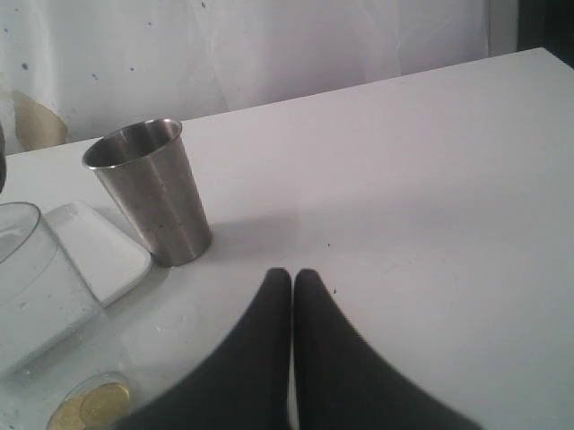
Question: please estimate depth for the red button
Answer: I can't spot any red button.

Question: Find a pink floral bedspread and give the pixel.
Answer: No pink floral bedspread in view, so I can't say.

